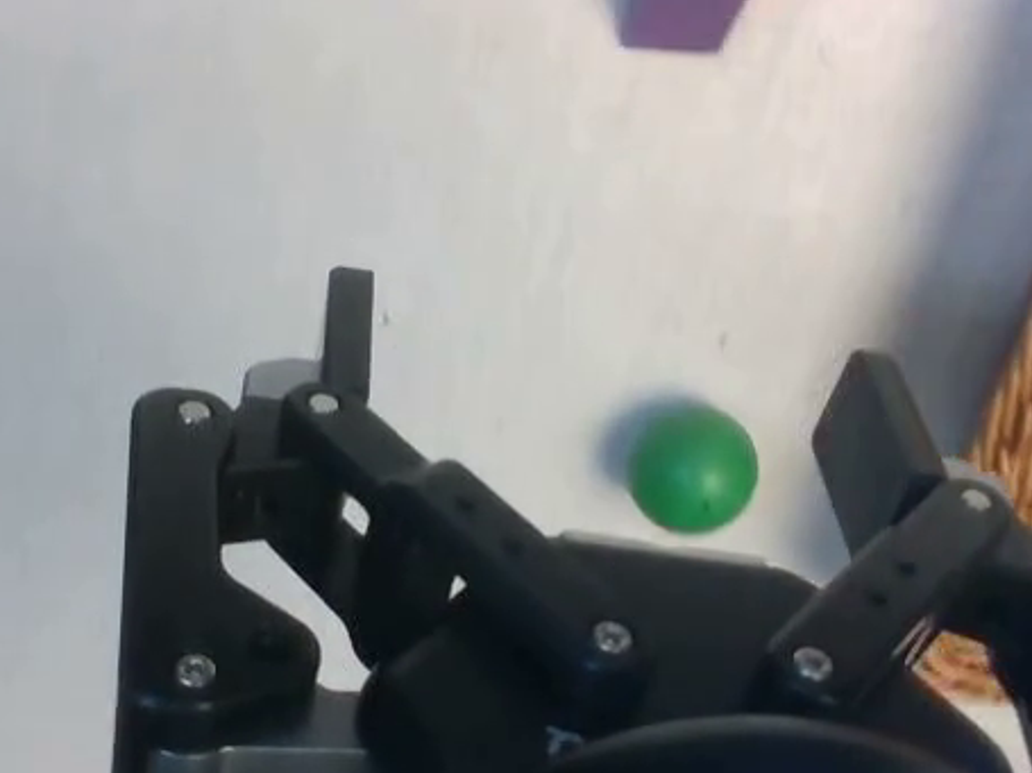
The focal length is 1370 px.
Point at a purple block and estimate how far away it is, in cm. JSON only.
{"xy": [647, 26], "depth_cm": 39.1}
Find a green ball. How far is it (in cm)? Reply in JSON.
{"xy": [692, 463], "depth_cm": 45.5}
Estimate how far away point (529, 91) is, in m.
0.415
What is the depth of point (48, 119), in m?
0.424
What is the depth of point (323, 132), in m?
0.424
